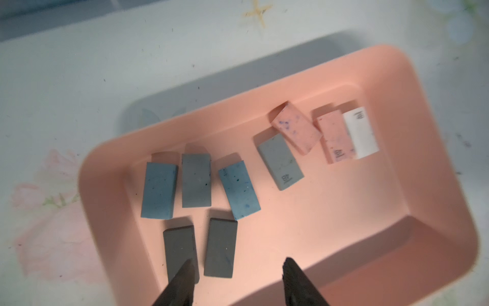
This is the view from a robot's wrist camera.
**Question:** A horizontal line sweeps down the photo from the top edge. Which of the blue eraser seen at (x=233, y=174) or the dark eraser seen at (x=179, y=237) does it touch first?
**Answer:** The blue eraser

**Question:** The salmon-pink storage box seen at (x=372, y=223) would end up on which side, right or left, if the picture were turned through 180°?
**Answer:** Left

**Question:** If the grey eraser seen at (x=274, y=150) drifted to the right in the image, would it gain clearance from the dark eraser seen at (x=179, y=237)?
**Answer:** Yes

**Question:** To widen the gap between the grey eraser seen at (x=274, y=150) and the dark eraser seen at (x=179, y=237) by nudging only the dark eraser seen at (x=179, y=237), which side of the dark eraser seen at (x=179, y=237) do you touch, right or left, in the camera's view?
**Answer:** Right

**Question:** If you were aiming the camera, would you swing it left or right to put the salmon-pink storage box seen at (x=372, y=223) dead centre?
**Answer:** Right

